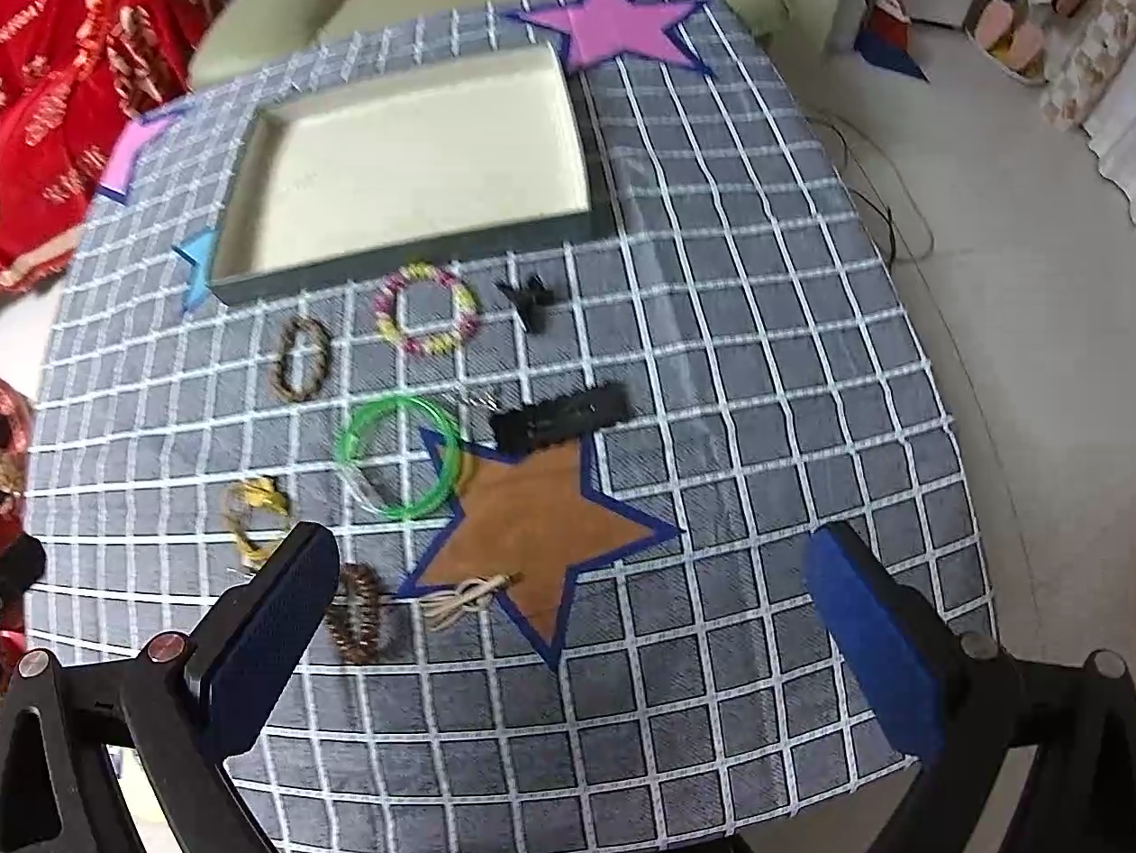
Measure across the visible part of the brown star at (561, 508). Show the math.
Real size ≈ 11.1 cm
Endpoints: (511, 616), (592, 444)
Apparent size = √((592 − 511)² + (616 − 444)²) = 190 px
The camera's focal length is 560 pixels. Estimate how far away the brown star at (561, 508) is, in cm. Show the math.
Distance from the camera = focal length × real size / apparent size = 560 × 11.1 / 190 = 32.7 cm
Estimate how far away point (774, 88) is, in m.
0.449
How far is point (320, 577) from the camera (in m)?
0.101
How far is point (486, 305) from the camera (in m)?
0.366
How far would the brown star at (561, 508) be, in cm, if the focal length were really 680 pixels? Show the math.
Distance from the camera = focal length × real size / apparent size = 680 × 11.1 / 190 = 39.7 cm
